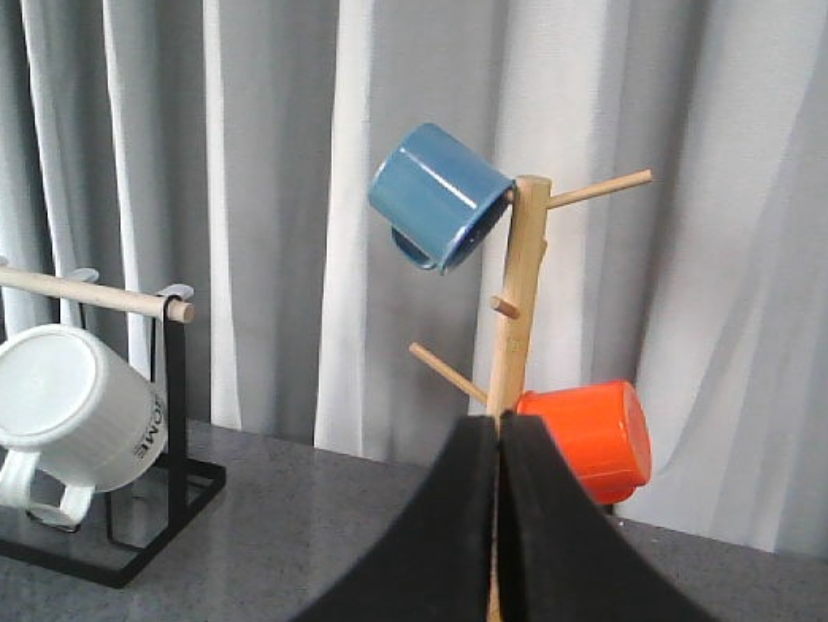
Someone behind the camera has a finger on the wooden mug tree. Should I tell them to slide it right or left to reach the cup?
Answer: Left
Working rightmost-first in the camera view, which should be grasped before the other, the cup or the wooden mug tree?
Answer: The wooden mug tree
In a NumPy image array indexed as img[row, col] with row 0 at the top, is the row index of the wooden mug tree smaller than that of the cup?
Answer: Yes
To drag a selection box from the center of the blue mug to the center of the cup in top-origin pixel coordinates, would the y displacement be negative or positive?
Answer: Positive
